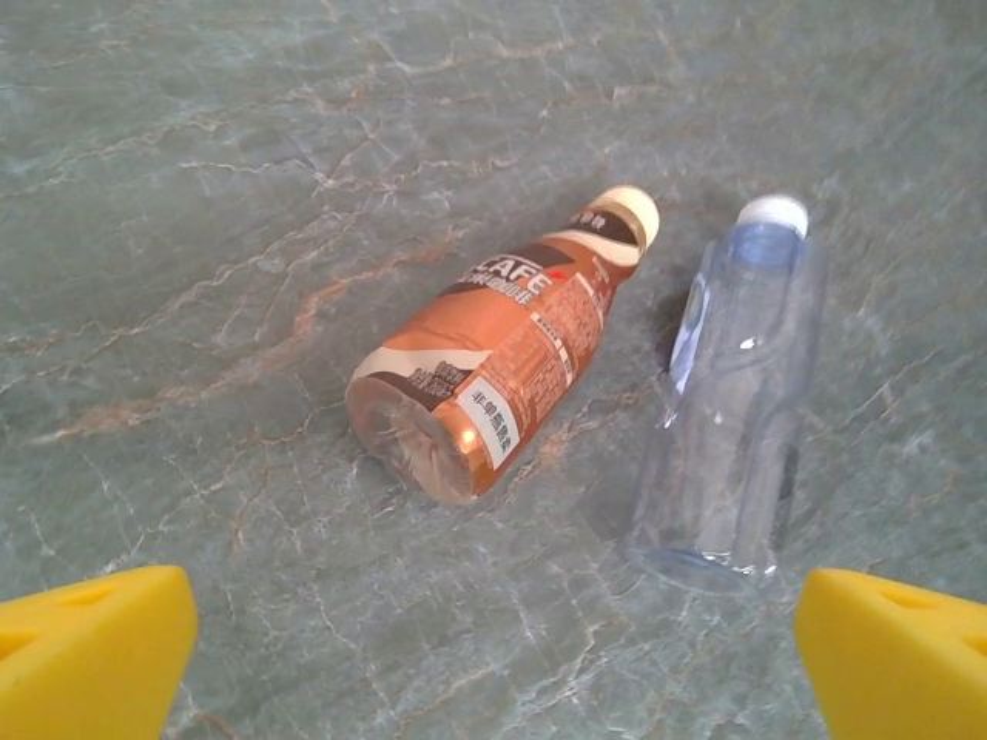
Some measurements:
Would the bottle near (x=454, y=393) have to shift right in the image to move horizontally toward the white cap near (x=773, y=208)?
yes
Someone behind the camera has a finger on the bottle near (x=454, y=393). Should I tell them to slide it right or left to reach the white cap near (x=773, y=208)?
right
Subtracting the camera distance of the white cap near (x=773, y=208) from that of the bottle near (x=454, y=393), is the result positive or negative?
negative
Suppose one were moved onto the camera's line of sight to the other, both keeping their distances. Which of the bottle near (x=454, y=393) or the white cap near (x=773, y=208) would be blocked?
the white cap
